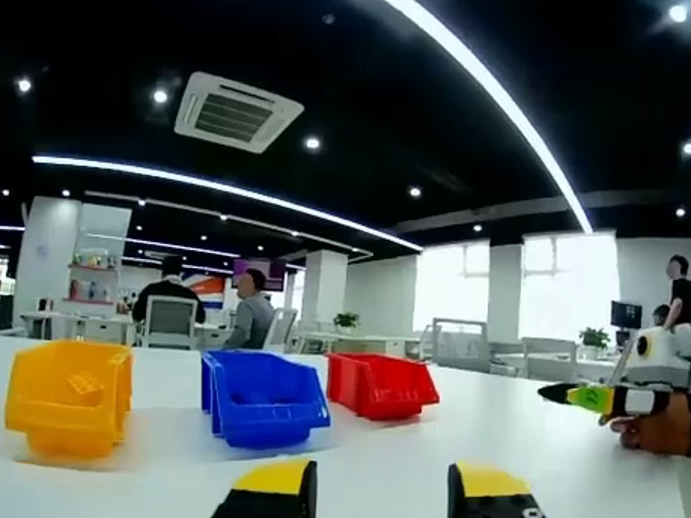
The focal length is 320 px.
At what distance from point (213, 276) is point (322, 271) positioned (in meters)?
2.141

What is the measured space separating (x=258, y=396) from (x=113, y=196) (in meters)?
5.201

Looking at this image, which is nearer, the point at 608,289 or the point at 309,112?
the point at 309,112

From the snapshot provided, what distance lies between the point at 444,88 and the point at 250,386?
2.663m

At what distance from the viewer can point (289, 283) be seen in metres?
6.054

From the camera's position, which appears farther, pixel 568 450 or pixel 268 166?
pixel 268 166

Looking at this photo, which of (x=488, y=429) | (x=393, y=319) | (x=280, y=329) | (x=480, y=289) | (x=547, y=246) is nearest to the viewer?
(x=488, y=429)

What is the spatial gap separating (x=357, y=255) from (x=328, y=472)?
20.166ft

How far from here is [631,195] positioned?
2750 mm

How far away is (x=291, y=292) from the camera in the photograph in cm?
600.2

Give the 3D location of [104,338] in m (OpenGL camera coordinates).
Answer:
(-2.298, -0.598, -2.302)

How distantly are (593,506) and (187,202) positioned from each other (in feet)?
17.523

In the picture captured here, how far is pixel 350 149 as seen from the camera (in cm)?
342.1

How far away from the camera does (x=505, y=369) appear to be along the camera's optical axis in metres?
1.885

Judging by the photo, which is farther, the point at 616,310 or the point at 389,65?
the point at 616,310

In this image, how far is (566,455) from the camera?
23.4 cm

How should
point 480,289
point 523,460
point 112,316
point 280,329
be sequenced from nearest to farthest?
point 523,460 → point 280,329 → point 112,316 → point 480,289

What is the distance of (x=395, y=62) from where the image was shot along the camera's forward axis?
6.858ft

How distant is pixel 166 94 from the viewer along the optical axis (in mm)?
2231

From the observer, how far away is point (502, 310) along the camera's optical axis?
4.527 metres

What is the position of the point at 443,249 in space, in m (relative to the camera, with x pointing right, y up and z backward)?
(1.780, 0.211, -5.654)

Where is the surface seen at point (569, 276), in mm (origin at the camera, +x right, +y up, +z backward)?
(3324, -110, -3902)

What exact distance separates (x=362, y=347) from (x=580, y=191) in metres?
3.725
